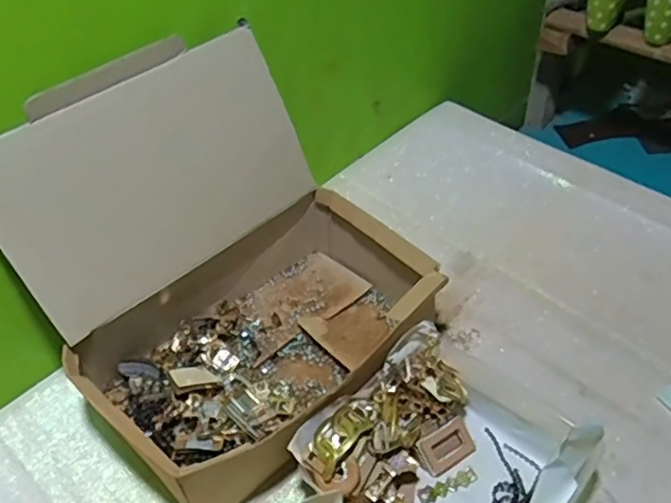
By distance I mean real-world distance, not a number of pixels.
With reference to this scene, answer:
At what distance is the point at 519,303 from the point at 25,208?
525mm

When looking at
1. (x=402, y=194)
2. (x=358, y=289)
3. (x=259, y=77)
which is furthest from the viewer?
(x=402, y=194)

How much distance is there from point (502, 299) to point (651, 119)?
0.64 m

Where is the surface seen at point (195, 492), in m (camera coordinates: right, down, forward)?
(-0.114, 0.197, 0.497)

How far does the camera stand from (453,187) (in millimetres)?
846

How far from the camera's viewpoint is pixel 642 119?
113.0 centimetres

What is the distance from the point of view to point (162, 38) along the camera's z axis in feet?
1.94

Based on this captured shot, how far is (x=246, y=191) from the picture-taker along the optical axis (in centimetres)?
67.1

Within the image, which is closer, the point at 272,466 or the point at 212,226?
the point at 272,466

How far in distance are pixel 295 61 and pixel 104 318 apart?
372mm

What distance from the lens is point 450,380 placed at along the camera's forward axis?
1.895 feet

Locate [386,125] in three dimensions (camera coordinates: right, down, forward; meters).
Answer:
(0.075, -0.185, 0.914)

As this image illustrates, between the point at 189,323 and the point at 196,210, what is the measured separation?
0.411 feet

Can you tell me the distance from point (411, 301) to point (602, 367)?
23.2 centimetres

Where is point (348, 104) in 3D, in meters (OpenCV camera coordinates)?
(0.018, -0.197, 0.835)

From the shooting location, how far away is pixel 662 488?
55.3cm

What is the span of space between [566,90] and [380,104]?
641 mm

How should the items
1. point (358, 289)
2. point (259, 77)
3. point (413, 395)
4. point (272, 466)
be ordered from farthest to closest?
1. point (358, 289)
2. point (259, 77)
3. point (413, 395)
4. point (272, 466)

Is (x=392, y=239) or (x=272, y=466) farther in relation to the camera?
(x=392, y=239)

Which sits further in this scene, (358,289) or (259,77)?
(358,289)

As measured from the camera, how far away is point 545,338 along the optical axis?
676mm

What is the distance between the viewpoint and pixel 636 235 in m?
0.76

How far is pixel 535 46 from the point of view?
3.434 feet
